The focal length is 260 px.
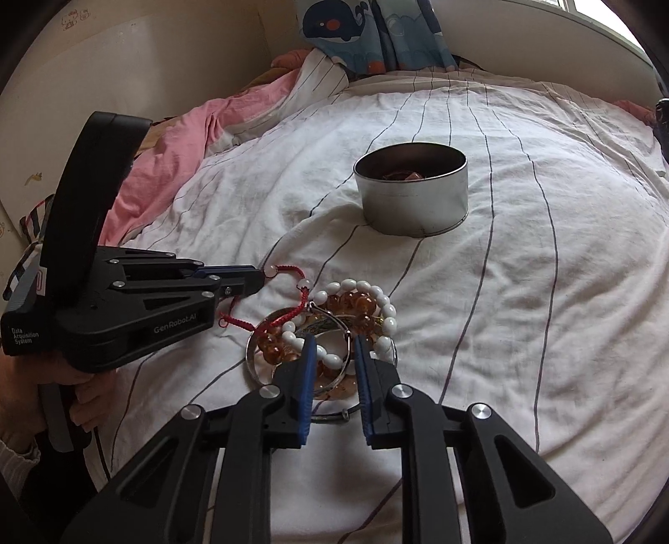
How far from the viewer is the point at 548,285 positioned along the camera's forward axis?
0.405 ft

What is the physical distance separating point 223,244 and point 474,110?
0.56m

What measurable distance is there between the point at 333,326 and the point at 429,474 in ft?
0.35

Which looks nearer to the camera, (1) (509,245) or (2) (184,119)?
(1) (509,245)

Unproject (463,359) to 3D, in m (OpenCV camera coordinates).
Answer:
(0.068, 0.041, 0.120)

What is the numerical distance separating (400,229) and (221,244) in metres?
0.16

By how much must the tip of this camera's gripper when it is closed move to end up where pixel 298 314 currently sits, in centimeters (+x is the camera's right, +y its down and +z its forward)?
(-2.4, -1.6, 2.6)

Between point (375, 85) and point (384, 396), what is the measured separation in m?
0.85

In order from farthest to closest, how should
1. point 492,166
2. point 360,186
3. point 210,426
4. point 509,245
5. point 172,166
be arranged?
point 172,166, point 492,166, point 360,186, point 509,245, point 210,426

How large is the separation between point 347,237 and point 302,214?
0.173 feet

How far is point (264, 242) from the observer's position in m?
0.21

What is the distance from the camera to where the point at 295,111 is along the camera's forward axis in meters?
0.60

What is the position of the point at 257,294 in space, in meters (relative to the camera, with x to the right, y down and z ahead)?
(-0.058, 0.010, 0.184)

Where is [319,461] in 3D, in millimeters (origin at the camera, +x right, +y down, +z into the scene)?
(-7, 79, 93)

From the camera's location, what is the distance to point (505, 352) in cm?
11.5

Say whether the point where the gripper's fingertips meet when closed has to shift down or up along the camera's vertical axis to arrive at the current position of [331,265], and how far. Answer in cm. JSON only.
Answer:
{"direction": "up", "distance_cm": 4.8}

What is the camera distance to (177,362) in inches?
5.29

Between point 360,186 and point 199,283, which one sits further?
point 360,186

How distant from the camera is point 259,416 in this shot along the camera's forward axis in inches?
2.55

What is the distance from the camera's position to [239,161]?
14.79 inches

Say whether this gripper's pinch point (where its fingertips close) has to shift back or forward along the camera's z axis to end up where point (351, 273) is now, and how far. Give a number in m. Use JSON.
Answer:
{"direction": "forward", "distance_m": 0.047}

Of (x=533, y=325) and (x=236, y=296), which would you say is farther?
(x=236, y=296)

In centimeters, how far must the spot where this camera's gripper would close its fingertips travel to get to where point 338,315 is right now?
2.7

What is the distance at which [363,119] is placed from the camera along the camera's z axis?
0.45 m

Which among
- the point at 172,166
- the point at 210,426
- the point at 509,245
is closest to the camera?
the point at 210,426

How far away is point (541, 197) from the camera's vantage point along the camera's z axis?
170 mm

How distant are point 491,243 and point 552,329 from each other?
0.07 meters
